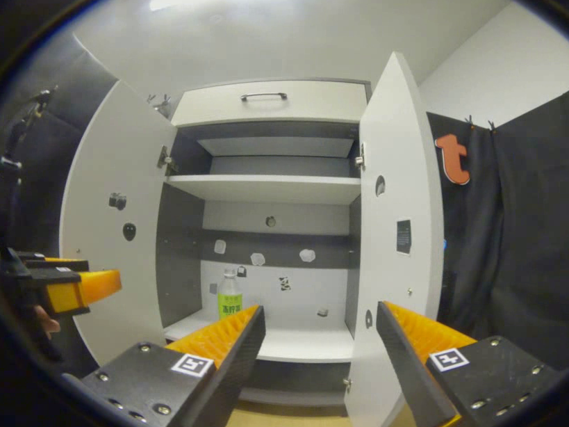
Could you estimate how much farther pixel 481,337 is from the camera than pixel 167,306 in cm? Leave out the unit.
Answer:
11.2
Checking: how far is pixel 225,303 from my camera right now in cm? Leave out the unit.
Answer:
48.7
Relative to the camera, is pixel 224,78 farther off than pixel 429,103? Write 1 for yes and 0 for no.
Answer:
1
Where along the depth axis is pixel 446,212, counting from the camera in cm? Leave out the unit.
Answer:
74.0
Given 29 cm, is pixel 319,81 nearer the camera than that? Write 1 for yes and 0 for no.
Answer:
0
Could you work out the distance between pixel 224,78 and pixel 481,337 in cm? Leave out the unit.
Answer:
312.8
